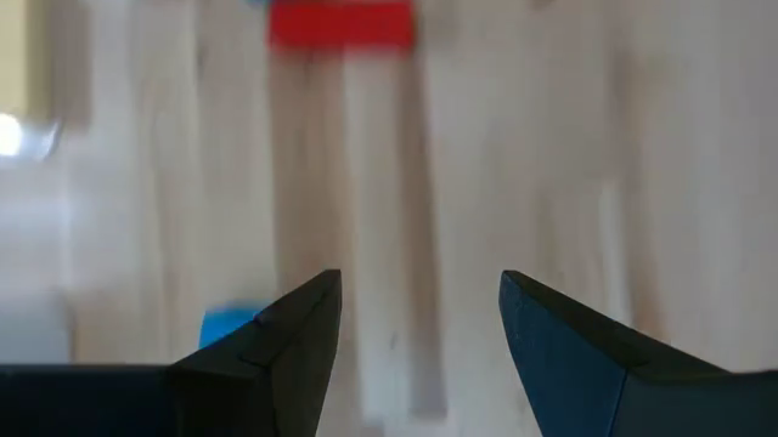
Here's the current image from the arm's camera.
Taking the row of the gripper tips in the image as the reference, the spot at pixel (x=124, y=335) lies below it.
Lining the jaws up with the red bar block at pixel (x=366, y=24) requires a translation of 0.02 m to the left and 0.08 m up.
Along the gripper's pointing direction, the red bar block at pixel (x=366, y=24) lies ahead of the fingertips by 0.12 m.
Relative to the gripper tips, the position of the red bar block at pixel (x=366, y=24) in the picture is higher.
